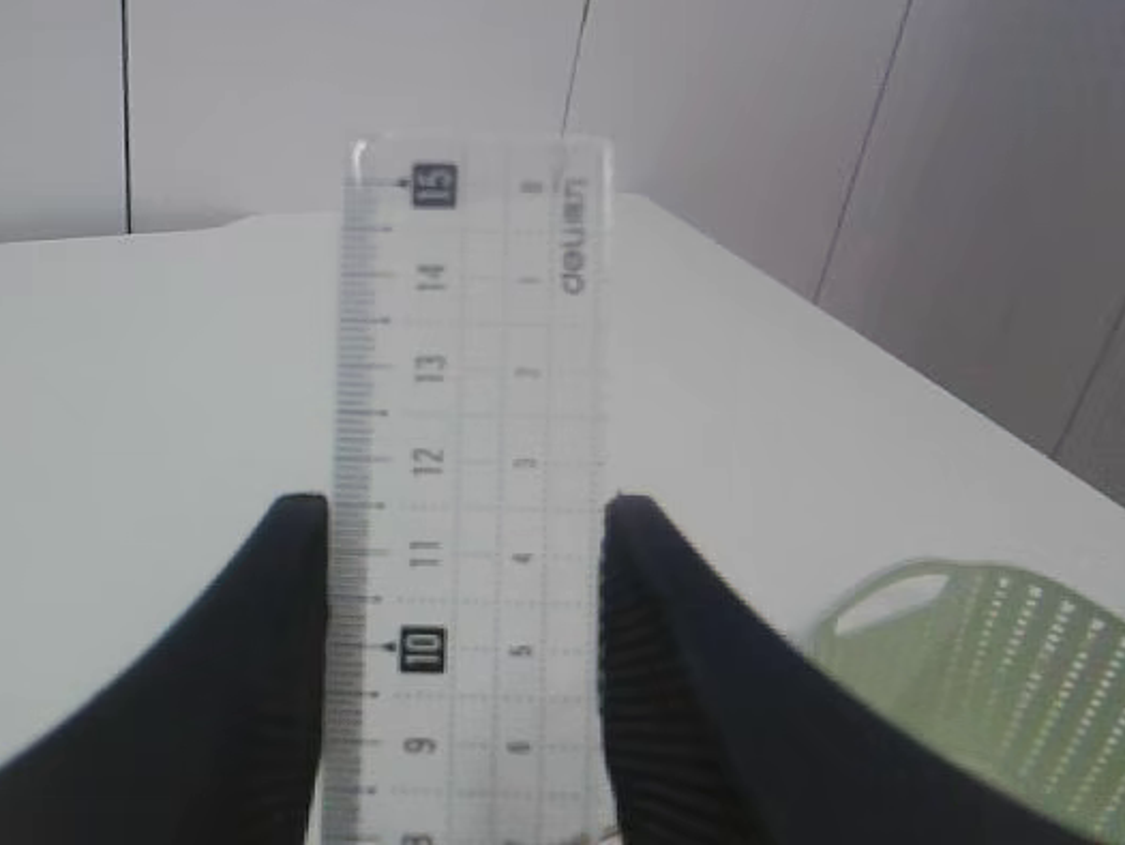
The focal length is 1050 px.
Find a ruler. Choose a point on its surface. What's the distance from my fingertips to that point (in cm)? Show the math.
Where the fingertips would meet: at (464, 572), depth ≈ 12.0 cm
Ruler: at (470, 427), depth ≈ 11.6 cm
Forward = object depth − fingertip depth = 11.6 − 12.0 = -0.4 cm
Right of the fingertips ≈ 0.1 cm
Down from the fingertips ≈ -1.7 cm
Total distance = √(forward² + right² + down²) = √((-0.4)² + 0.1² + (-1.7)²) = 1.7 cm
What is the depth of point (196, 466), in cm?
57.8
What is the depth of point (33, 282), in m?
0.74
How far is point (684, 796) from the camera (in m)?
0.08
